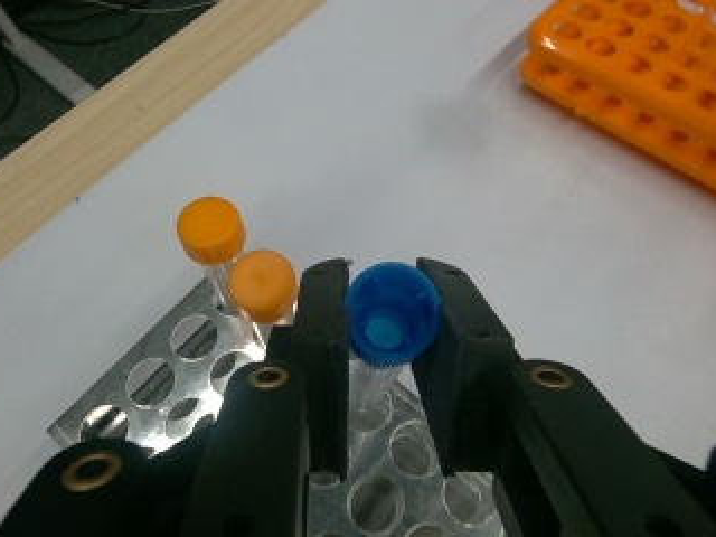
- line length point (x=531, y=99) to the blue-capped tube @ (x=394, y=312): 300 mm
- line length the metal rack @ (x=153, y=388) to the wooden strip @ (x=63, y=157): 257 mm
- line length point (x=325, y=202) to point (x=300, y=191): 18 mm
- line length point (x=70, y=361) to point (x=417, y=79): 291 mm
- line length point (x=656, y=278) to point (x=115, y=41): 1491 mm
